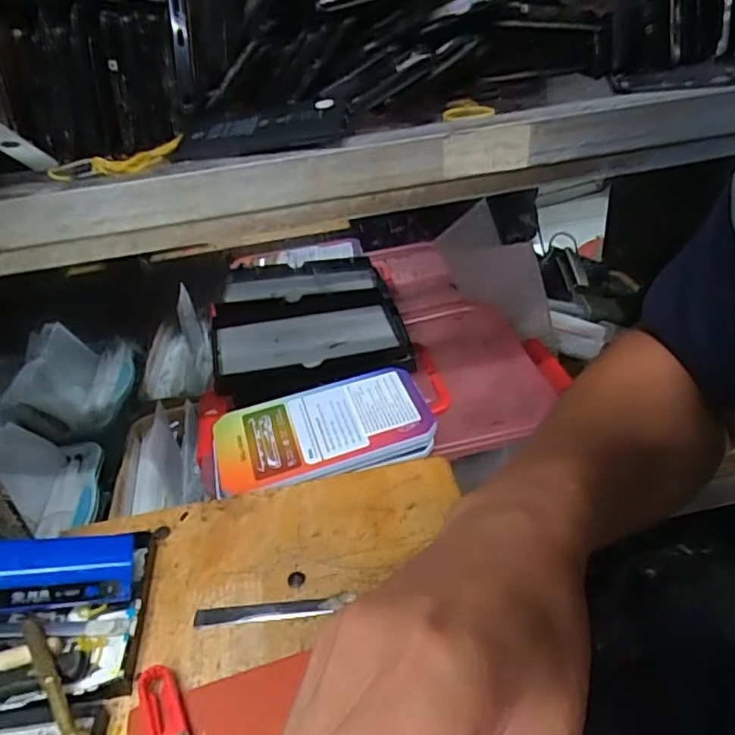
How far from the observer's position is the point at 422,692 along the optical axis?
0.15 m

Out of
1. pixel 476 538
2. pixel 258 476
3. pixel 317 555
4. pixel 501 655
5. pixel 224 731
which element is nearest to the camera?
pixel 501 655

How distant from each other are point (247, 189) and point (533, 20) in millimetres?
194

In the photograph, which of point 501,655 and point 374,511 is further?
point 374,511

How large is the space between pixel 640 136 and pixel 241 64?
0.23m

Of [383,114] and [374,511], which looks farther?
[374,511]

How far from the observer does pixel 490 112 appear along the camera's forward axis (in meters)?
0.35

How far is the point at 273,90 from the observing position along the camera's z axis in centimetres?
34.8

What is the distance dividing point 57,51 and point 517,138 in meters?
0.25

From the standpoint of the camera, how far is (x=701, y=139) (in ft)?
1.12

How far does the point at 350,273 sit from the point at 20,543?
0.45 meters

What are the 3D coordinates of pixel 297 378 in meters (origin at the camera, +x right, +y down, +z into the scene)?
(-0.063, 0.010, 0.538)

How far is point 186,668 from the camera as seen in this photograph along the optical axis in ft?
1.09

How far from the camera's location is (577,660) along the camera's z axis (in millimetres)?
183

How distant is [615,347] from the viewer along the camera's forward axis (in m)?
0.37

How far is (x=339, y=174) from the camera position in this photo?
32.2 centimetres

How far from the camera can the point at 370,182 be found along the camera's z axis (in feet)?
1.08

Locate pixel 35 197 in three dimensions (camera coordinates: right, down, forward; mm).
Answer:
(-167, -86, 302)

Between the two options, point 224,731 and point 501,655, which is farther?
point 224,731

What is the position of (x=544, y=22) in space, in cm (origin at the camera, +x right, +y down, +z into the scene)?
(10.3, -20.1, 34.9)

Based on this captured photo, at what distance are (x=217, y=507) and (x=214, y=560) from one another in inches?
1.80

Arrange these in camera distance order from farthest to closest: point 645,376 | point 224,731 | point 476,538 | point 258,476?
point 258,476 > point 645,376 > point 224,731 > point 476,538

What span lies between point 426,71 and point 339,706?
312 mm
